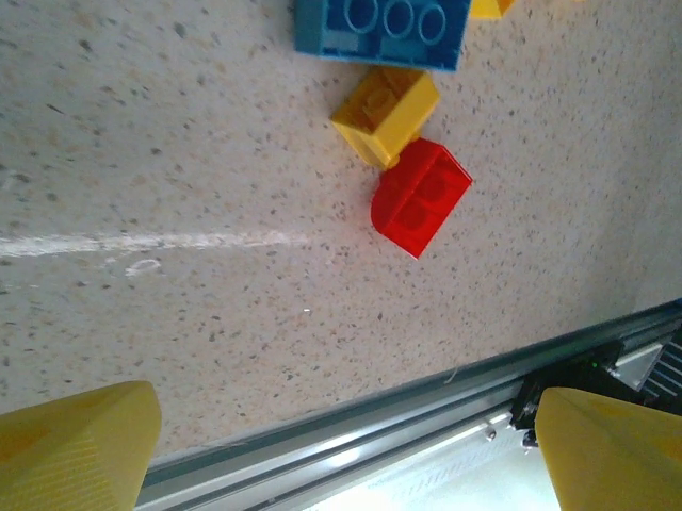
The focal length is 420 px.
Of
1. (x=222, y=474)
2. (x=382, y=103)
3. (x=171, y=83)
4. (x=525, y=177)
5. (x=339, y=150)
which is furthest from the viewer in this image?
(x=525, y=177)

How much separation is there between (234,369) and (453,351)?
6.85 inches

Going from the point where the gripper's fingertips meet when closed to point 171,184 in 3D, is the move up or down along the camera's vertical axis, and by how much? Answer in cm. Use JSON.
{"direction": "up", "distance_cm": 6.0}

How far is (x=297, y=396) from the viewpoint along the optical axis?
240 millimetres

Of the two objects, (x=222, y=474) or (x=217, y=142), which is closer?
(x=217, y=142)

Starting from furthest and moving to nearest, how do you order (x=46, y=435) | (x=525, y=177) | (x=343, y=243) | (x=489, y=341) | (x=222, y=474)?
1. (x=489, y=341)
2. (x=525, y=177)
3. (x=222, y=474)
4. (x=343, y=243)
5. (x=46, y=435)

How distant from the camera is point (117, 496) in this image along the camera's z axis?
0.079 metres

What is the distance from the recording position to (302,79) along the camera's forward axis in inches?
6.27

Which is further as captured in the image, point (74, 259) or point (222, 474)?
point (222, 474)

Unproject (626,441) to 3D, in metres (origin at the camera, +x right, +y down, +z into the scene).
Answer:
(0.046, 0.030, 0.066)

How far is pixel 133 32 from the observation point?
0.411 ft

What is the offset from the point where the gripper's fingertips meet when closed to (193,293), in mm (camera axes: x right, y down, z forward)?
(-64, -18, 82)

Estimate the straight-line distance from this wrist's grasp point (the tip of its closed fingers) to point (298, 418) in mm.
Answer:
189

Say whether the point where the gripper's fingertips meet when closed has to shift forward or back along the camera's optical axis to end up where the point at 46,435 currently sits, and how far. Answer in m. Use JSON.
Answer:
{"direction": "back", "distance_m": 0.025}

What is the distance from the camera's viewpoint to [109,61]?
0.410ft

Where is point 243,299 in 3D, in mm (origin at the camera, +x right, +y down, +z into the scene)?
(-45, 21, 190)

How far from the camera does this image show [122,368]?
0.567ft

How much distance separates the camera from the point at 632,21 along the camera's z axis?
25.1 cm

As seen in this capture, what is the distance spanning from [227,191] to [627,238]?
39.3 centimetres

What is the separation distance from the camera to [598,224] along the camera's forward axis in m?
0.347

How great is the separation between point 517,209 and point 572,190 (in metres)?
0.061

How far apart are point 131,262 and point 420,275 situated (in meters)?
0.159

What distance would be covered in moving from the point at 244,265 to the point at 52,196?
7.5cm

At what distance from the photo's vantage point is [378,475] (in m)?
0.336

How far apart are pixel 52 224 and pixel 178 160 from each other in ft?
0.151

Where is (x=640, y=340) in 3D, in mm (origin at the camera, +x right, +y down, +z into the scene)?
(422, 120, 576)
